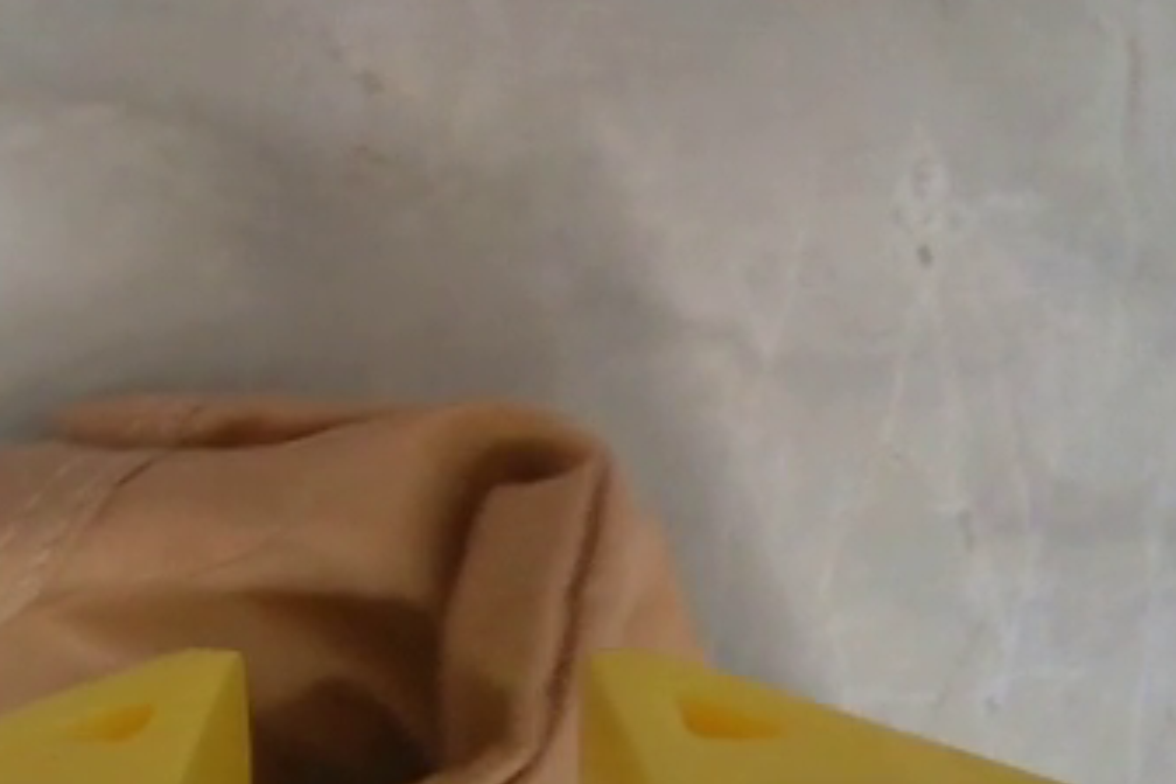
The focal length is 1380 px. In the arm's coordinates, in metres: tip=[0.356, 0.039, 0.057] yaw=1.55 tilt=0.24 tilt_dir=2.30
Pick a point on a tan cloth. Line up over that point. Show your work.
Tan cloth: at (411, 568)
Going straight down, the gripper lands at: (357, 528)
Offset right in the image: about 0.005 m
Offset up in the image: about -0.004 m
Image right, in the arm's axes = (cos(yaw), sin(yaw)) = (cos(1.55), sin(1.55)) = (0.021, 1.000)
Image up, in the arm's axes = (-sin(yaw), cos(yaw)) = (-1.000, 0.021)
Move = offset right * image right + offset up * image up = 0.005 * (0.021, 1.000) + (-0.004) * (-1.000, 0.021) = (0.004, 0.005) m
Goal = tip + move = (0.356, 0.039) + (0.004, 0.005) = (0.360, 0.044) m
Distance to move = sqrt(0.004^2 + 0.005^2) = 0.006 m
Lined up to begin with (within 0.02 m)? 0.006 < 0.02, so yes
